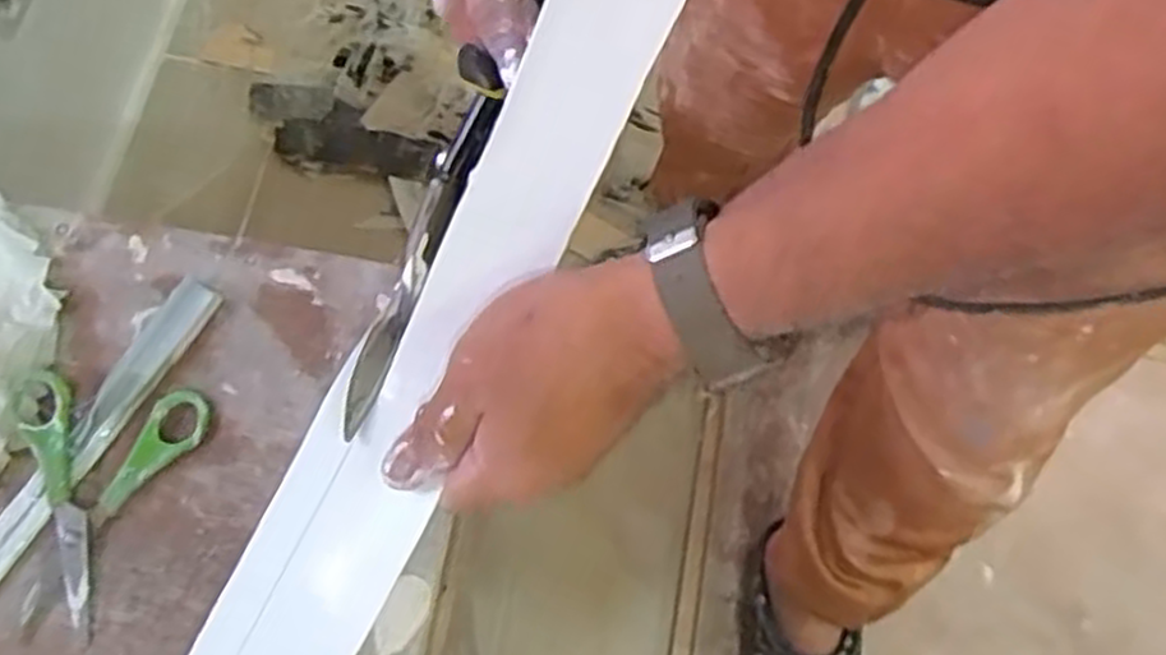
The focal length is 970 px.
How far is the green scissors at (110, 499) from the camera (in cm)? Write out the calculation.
Edge pixels: (70, 390), (70, 624)
Real size across the line of sight ≈ 10.7 cm
Size in pixels = 624 - 390 = 234 px
Depth = focal length * real size / size in pixels = 970 * 10.7 / 234 = 44.4 cm
